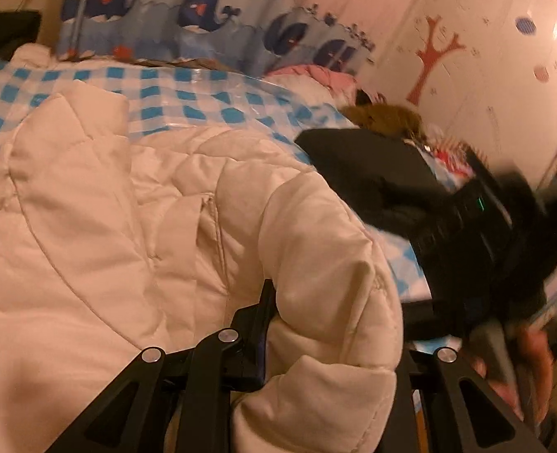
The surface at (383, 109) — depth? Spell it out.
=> One hundred twenty-one centimetres.
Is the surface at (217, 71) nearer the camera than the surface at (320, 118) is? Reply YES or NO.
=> YES.
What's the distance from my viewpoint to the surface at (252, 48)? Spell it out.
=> Ninety-one centimetres.
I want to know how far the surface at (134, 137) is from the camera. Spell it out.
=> Forty-two centimetres.
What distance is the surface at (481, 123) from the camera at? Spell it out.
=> Ninety-nine centimetres.
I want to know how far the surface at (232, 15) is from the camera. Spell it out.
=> Seventy-five centimetres.
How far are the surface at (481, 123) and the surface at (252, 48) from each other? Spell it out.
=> One hundred twenty-four centimetres.
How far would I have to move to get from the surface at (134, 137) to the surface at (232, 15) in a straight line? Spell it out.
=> Seventy-four centimetres.
